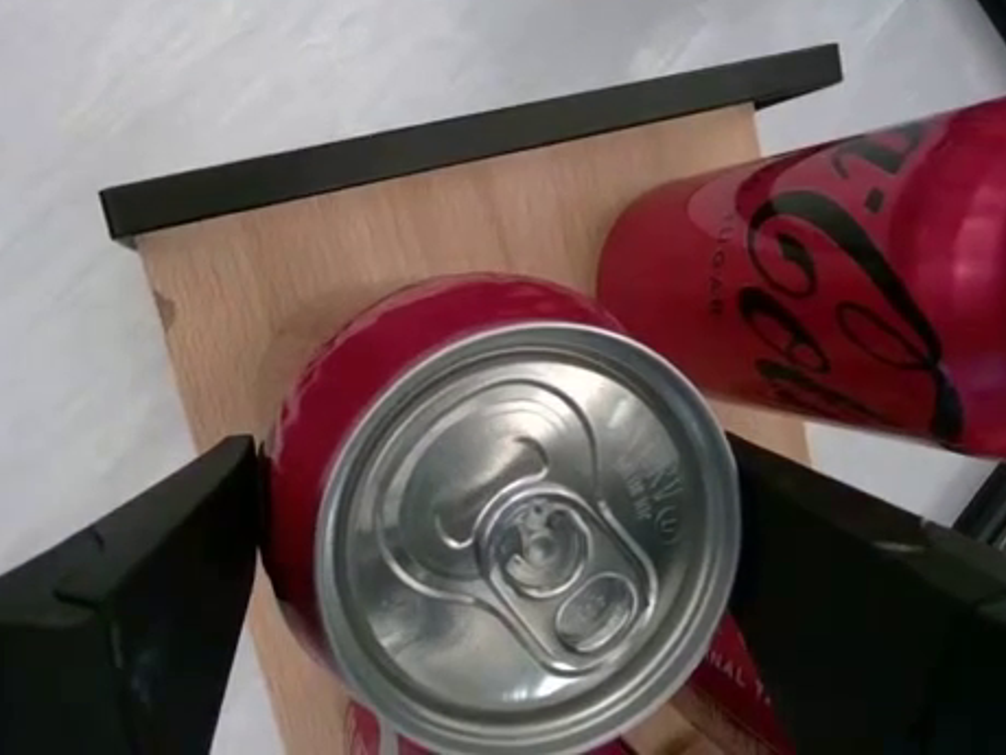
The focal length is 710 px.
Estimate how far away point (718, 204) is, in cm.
17.3
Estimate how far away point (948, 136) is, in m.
0.125
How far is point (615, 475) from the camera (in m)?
0.086
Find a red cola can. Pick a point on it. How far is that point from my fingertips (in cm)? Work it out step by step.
Where the fingertips would meet: pixel (478, 481), depth ≈ 10.9 cm
Red cola can: pixel (506, 528), depth ≈ 8.3 cm
Forward = object depth - fingertip depth = 8.3 - 10.9 = -2.6 cm
Right of the fingertips ≈ 0.1 cm
Down from the fingertips ≈ 0.1 cm
Total distance = √(forward² + right² + down²) = √((-2.6)² + 0.1² + 0.1²) = 2.6 cm
